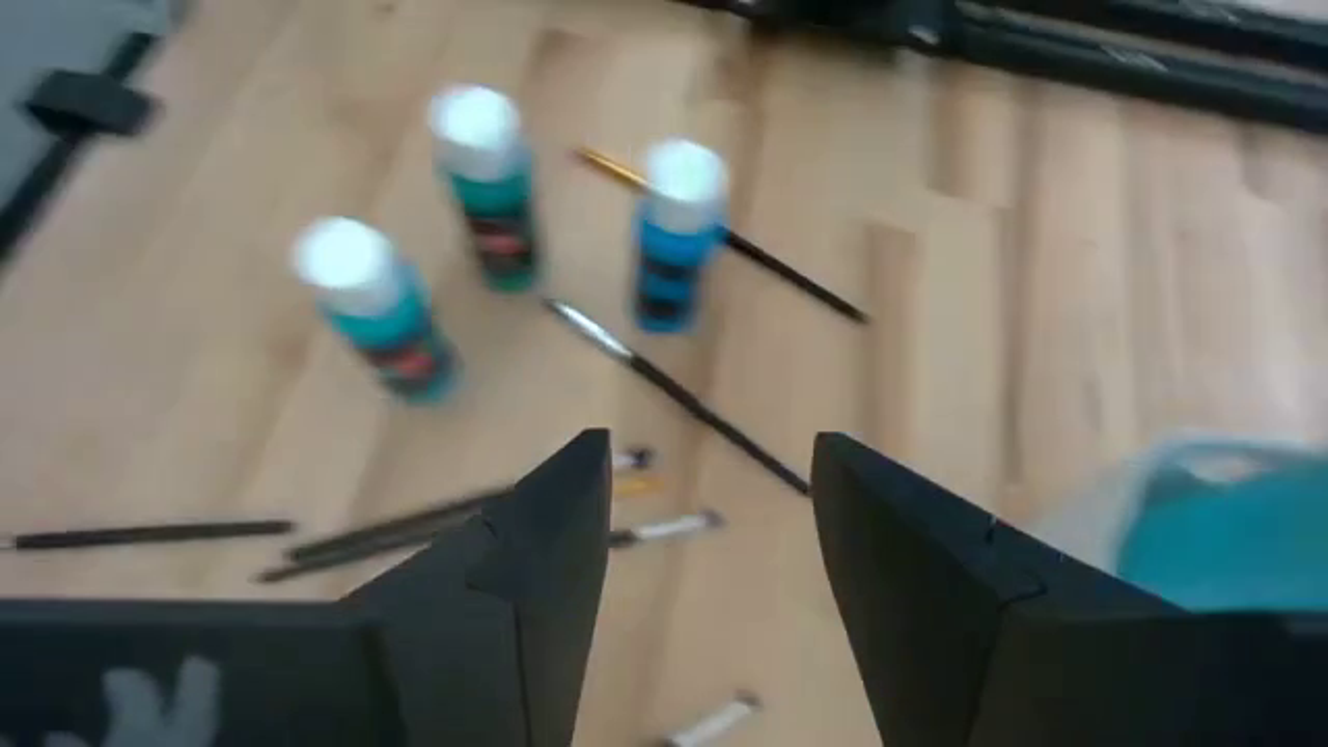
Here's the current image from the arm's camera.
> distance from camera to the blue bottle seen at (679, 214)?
About 24.1cm
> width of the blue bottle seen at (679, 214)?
About 3.3cm
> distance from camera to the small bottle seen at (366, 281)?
About 21.2cm
